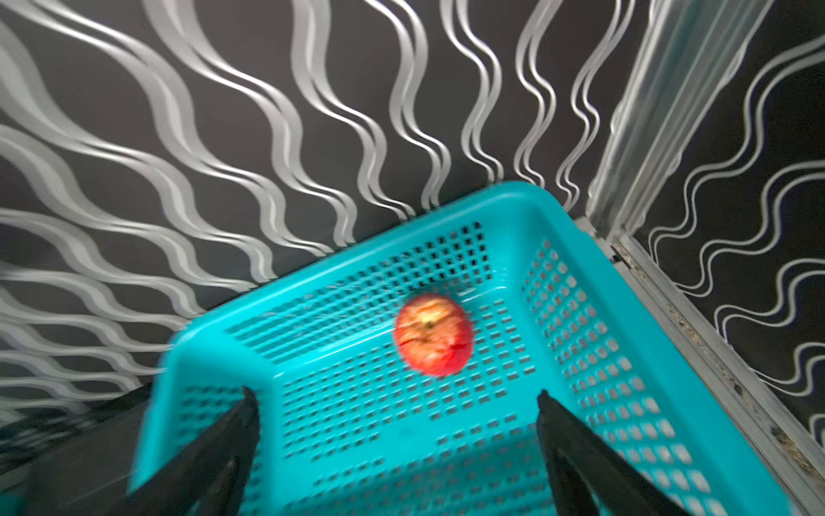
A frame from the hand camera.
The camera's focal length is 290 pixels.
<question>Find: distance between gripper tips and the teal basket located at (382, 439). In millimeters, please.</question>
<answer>202 millimeters</answer>
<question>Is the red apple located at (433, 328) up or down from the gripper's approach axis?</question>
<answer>Down</answer>
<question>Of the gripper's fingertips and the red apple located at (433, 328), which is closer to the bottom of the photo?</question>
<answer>The gripper's fingertips</answer>
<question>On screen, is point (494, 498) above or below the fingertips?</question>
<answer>Below</answer>
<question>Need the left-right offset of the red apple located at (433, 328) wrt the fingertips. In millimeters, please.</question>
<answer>Right 26 millimeters</answer>
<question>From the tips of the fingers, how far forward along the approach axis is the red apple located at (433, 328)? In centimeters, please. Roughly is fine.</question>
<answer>13 centimeters</answer>
